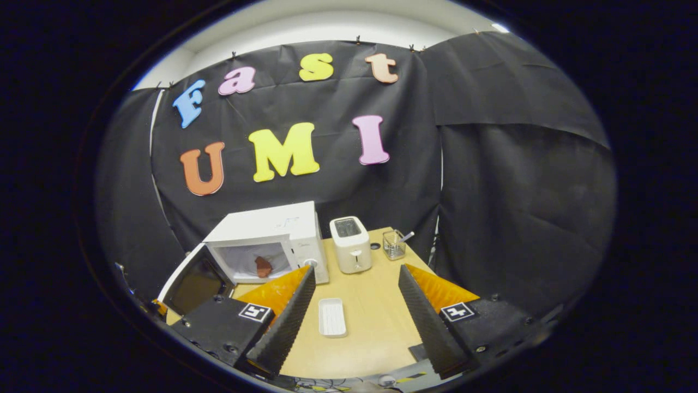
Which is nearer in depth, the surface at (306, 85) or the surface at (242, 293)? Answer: surface at (242, 293)
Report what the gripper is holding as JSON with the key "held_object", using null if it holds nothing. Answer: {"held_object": null}
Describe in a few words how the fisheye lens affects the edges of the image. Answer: Dark, black vignette around a rounded view
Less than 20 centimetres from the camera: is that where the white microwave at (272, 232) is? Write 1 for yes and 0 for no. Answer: 0
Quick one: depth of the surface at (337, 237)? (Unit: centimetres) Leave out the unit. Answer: 62
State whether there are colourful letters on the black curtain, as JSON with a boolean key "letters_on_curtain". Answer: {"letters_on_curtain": true}
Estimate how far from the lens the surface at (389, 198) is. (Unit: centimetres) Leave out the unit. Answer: 102
